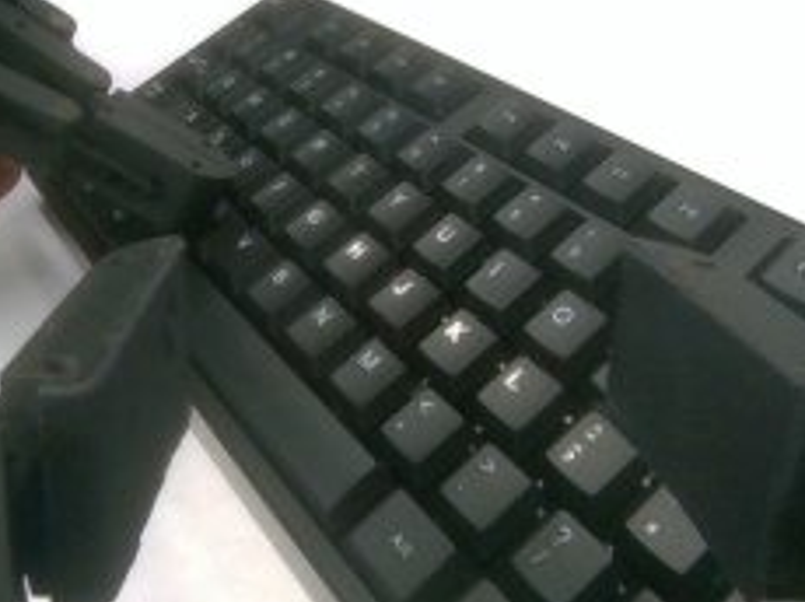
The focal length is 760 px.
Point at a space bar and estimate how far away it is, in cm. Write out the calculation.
Location: (309, 446)
Edge pixels: (242, 422), (294, 375)
Size in pixels = √((294 - 242)² + (422 - 375)²) = 70 px
Real size ≈ 1.6 cm
Distance from the camera = focal length · real size / size in pixels = 760 · 1.6 / 70 = 17.4 cm
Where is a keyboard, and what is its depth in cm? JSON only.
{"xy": [418, 243], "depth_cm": 19.3}
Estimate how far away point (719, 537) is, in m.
0.077
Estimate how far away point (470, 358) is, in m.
0.167
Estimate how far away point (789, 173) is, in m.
0.202
